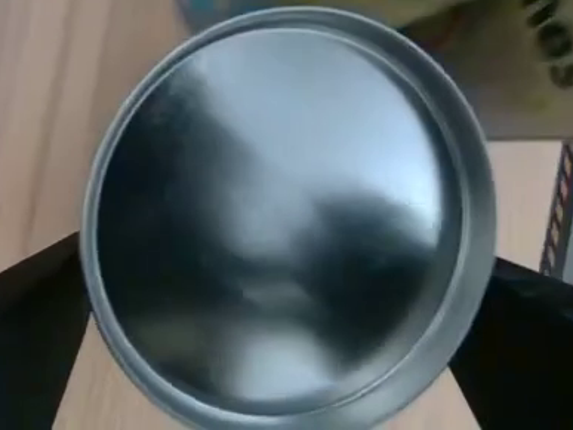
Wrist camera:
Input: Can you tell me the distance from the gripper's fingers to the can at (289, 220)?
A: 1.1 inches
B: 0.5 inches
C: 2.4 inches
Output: A
